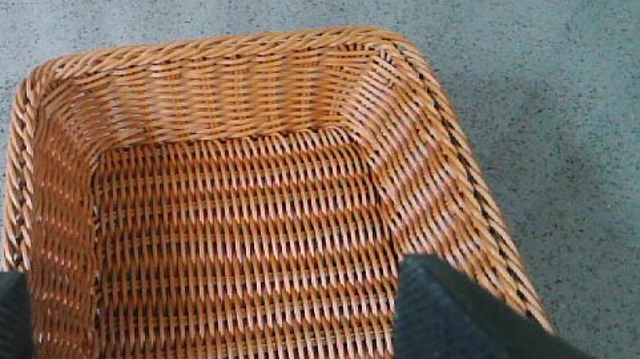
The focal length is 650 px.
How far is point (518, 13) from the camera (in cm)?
52.6
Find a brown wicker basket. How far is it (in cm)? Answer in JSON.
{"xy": [221, 197], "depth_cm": 39.7}
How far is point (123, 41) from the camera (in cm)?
49.4
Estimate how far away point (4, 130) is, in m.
0.441
